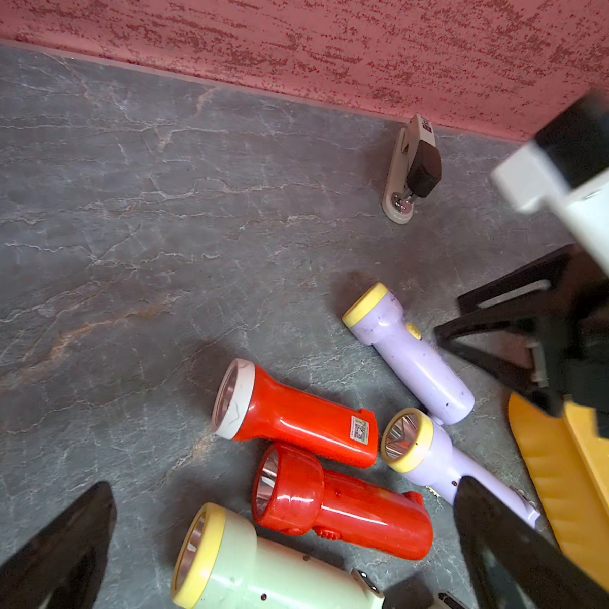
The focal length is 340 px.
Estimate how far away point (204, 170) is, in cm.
32.9
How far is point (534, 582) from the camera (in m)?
0.07
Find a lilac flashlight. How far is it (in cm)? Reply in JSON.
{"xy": [374, 318], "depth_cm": 27.9}
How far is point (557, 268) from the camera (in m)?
0.21
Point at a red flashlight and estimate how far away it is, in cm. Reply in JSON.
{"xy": [306, 498], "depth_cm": 20.3}
